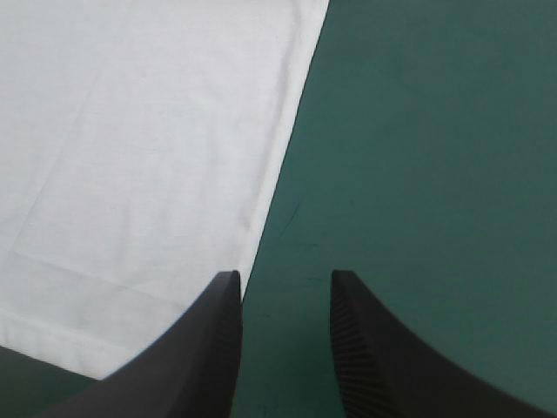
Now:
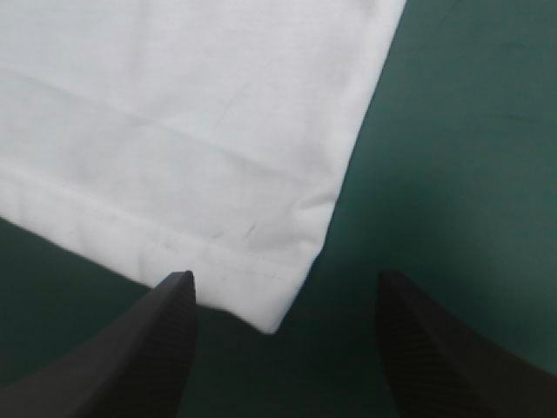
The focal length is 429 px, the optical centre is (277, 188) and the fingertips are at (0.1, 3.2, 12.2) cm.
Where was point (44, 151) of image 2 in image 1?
[56, 309]
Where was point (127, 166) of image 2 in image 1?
[111, 315]
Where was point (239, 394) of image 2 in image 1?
out of view
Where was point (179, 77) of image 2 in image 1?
[146, 262]
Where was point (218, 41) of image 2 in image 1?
[169, 242]
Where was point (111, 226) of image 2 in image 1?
[100, 353]
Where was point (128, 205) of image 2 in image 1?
[111, 340]
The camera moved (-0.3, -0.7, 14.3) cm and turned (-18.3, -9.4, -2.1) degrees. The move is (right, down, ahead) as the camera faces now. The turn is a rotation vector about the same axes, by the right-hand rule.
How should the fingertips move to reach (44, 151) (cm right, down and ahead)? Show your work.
In image 1: (56, 309)
Lens distortion: small
With the camera's turn undone = (56, 309) rotated by (18.3, 9.4, 2.1) degrees = (143, 159)
Parallax in x = 143 - 44 = 99 px
Pixels from centre = 143 - 277 = -134 px
Depth = (focal length * move right - pixels from centre * move ahead) / parallax = (429 * (-0.3) - (-134) * 14.3) / 99 = (-128.7 - (-1916.2)) / 99 = 1787.5 / 99 = 18.1 cm
Right of the camera = (x - centre x) * depth / focal length = (44 - 277) * 18.1 / 429 = -9.8 cm
Down from the camera = (y - centre y) * depth / focal length = (151 - 188) * 18.1 / 429 = -1.6 cm
Offset = (right, down, depth) - fingertips = (-9.8, -1.6, 18.1) - (0.1, 3.2, 12.2) = (-9.9, -4.8, 5.9) cm
Is that point where the fingertips would close? no
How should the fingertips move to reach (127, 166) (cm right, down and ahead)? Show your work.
In image 1: (111, 315)
Lens distortion: small
With the camera's turn undone = (111, 315) rotated by (18.3, 9.4, 2.1) degrees = (191, 167)
Parallax in x = 191 - 127 = 64 px
Pixels from centre = 191 - 277 = -86 px
Depth = (focal length * move right - pixels from centre * move ahead) / parallax = (429 * (-0.3) - (-86) * 14.3) / 64 = (-128.7 - (-1229.8)) / 64 = 1101.1 / 64 = 17.2 cm
Right of the camera = (x - centre x) * depth / focal length = (127 - 277) * 17.2 / 429 = -6.0 cm
Down from the camera = (y - centre y) * depth / focal length = (166 - 188) * 17.2 / 429 = -0.9 cm
Offset = (right, down, depth) - fingertips = (-6.0, -0.9, 17.2) - (0.1, 3.2, 12.2) = (-6.1, -4.1, 5.0) cm
Is that point where the fingertips would close? no
